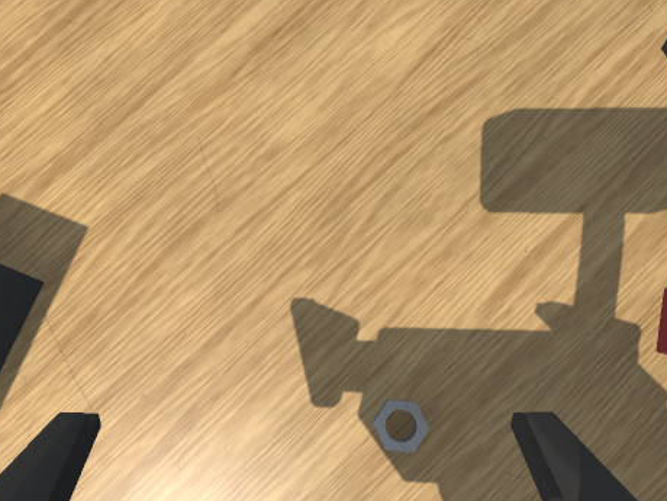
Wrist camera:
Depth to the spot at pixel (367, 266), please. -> 253 mm
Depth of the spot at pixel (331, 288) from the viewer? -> 252 mm
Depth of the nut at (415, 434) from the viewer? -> 227 mm
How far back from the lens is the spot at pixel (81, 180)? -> 268 mm
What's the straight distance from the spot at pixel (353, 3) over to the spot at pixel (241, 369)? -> 186 mm
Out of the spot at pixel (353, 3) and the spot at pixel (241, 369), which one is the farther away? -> The spot at pixel (353, 3)
